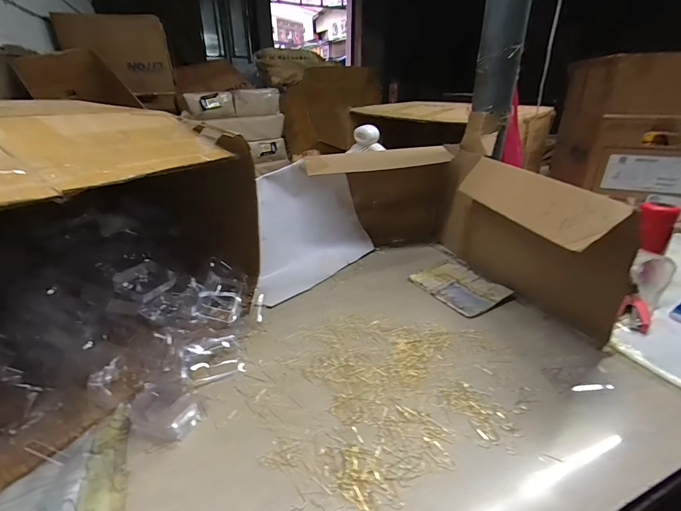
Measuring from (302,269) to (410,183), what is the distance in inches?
15.52

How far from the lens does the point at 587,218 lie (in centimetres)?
51.4

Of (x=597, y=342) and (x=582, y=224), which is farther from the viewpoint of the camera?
(x=597, y=342)

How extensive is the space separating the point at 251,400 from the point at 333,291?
0.334m

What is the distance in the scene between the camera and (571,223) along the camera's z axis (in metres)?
0.534

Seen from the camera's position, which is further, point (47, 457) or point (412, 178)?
point (412, 178)

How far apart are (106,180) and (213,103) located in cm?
201.2

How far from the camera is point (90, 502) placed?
1.290 feet

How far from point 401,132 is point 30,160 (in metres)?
1.762

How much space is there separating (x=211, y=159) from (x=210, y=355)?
0.326 meters

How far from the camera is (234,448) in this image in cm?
44.7

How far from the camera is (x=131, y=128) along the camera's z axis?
1.842 feet

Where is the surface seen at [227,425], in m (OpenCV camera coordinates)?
(-0.155, 0.232, 0.479)

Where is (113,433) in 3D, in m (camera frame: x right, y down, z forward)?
(-0.307, 0.241, 0.475)

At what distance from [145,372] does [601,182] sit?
1387mm

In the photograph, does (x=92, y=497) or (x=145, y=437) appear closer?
(x=92, y=497)

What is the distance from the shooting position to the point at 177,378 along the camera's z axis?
0.542m

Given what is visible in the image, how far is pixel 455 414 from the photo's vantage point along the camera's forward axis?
19.12 inches

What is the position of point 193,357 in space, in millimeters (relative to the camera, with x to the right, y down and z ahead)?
(-241, 167, 574)

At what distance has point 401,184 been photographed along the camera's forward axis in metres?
1.018

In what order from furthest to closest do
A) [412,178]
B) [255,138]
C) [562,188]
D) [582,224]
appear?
[255,138] > [412,178] > [562,188] > [582,224]

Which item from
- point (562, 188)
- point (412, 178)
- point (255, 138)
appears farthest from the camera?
point (255, 138)

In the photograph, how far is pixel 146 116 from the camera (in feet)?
2.030
